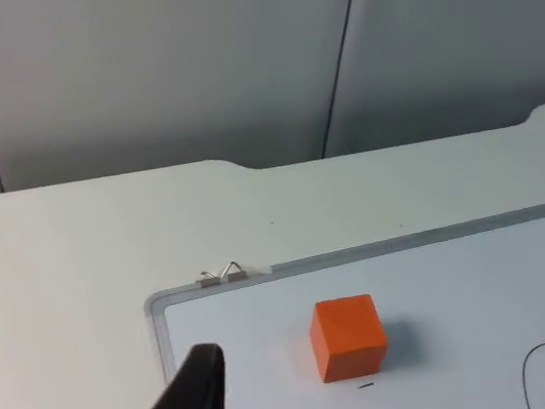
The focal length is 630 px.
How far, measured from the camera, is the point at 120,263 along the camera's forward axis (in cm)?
61.9

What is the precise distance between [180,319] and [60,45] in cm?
29.6

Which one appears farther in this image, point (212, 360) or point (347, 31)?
point (347, 31)

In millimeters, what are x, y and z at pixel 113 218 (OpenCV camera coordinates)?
(-168, 15, 658)

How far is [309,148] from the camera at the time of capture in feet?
2.680

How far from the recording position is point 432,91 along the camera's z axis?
797 millimetres

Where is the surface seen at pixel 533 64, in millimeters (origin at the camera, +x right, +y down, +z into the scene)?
(328, -177, 809)

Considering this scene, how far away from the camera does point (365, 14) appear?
681mm

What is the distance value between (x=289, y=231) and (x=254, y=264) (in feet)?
0.192

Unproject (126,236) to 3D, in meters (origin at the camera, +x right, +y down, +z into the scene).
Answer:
(-0.151, 0.033, 0.644)

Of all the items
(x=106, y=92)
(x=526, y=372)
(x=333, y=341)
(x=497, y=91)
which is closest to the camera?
(x=333, y=341)

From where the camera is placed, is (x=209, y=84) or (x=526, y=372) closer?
(x=526, y=372)

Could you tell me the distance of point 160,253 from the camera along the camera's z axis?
630 mm

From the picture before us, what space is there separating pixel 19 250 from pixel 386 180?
400mm

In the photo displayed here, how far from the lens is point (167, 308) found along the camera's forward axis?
1.908ft

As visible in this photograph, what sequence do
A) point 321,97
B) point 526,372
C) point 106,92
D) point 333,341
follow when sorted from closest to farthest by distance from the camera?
point 333,341 → point 526,372 → point 106,92 → point 321,97

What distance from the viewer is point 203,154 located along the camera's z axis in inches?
30.70

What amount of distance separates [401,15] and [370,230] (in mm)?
237

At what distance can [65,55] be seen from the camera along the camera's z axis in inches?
24.94

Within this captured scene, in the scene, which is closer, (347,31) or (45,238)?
(45,238)

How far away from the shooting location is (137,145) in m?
0.745

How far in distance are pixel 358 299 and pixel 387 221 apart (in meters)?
0.167

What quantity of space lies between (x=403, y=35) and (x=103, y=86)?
336 mm
